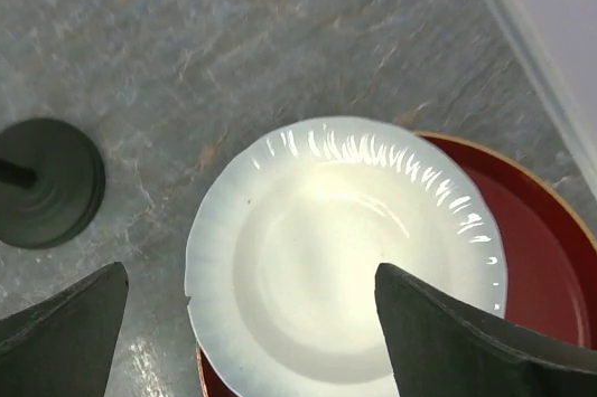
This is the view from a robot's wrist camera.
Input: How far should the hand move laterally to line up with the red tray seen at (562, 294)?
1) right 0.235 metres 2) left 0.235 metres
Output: 1) right 0.235 metres
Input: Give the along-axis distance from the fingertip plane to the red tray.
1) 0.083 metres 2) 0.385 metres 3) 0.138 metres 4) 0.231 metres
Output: 1) 0.083 metres
